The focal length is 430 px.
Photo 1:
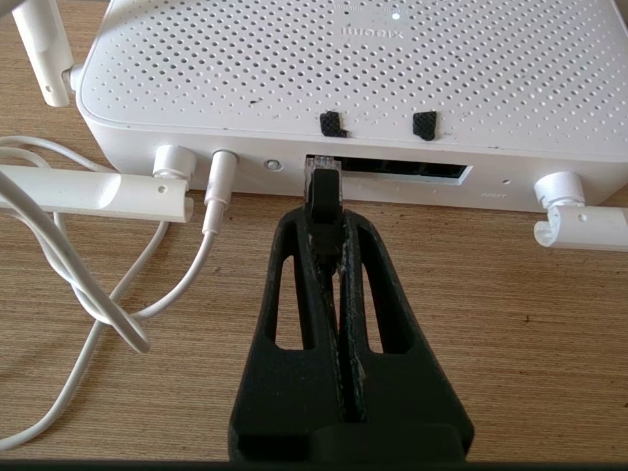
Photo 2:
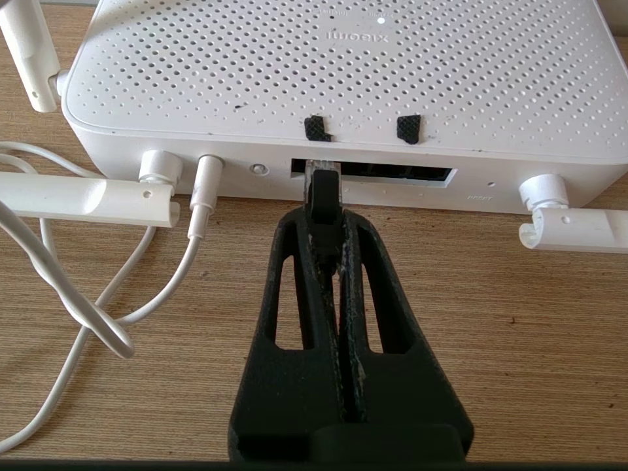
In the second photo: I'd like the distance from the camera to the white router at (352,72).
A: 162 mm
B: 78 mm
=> A: 162 mm
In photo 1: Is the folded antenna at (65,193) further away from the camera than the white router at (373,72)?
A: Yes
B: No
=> B: No
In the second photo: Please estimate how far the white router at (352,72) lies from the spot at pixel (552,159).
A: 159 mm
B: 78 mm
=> B: 78 mm
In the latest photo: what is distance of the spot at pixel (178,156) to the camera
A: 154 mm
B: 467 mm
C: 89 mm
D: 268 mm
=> A: 154 mm
